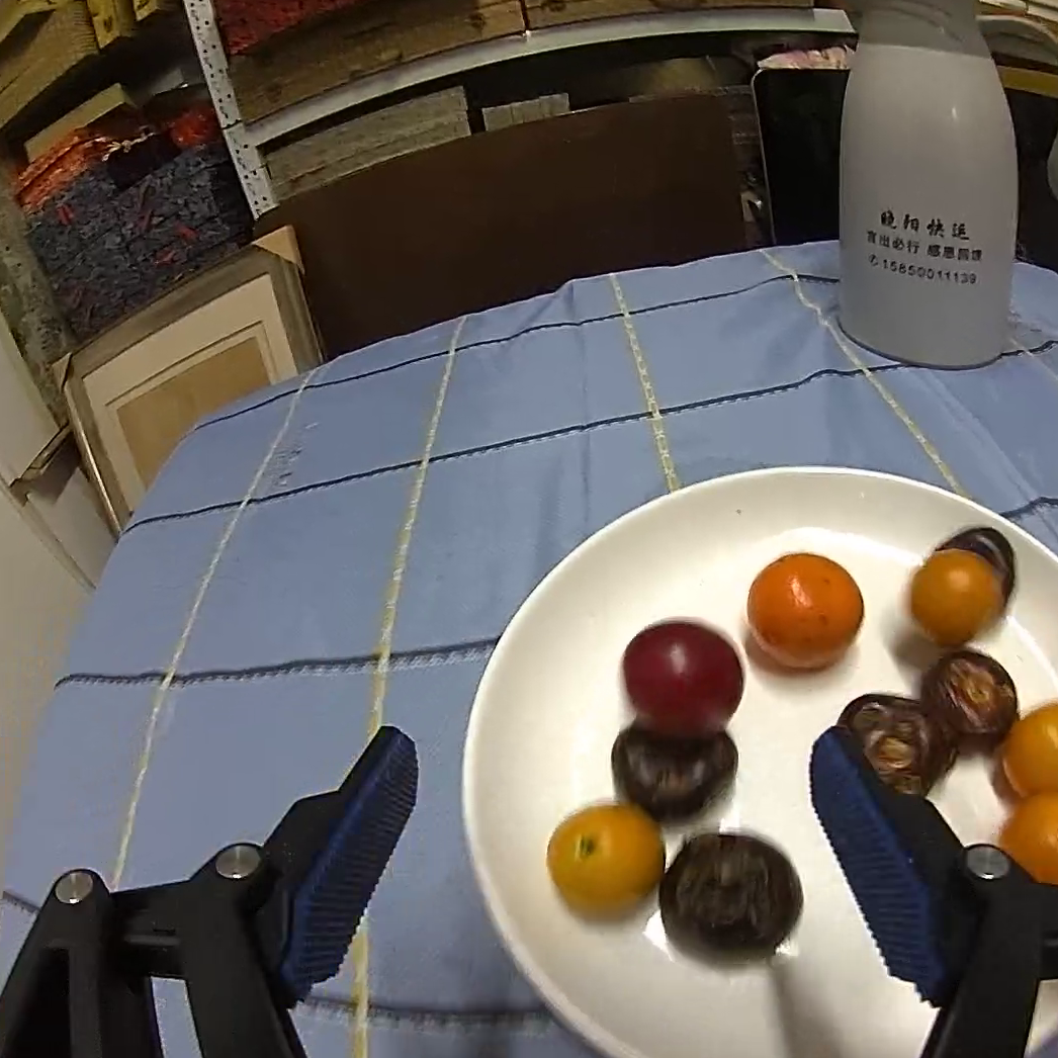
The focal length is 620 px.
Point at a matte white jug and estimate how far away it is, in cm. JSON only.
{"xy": [924, 164], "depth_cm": 29.4}
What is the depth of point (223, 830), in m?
0.231
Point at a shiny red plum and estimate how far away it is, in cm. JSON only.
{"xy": [683, 676], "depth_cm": 18.3}
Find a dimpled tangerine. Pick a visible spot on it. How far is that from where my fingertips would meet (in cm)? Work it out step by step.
Where the fingertips would meet: pixel (611, 739), depth ≈ 13.1 cm
Dimpled tangerine: pixel (803, 610), depth ≈ 21.5 cm
Ahead = object depth − fingertip depth = 21.5 − 13.1 = 8.4 cm
Right of the fingertips ≈ 6.9 cm
Down from the fingertips ≈ -2.3 cm
Distance = √(ahead² + right² + down²) = √(8.4² + 6.9² + (-2.3)²) = 11.1 cm
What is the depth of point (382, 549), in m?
0.346
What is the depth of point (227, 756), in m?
0.260
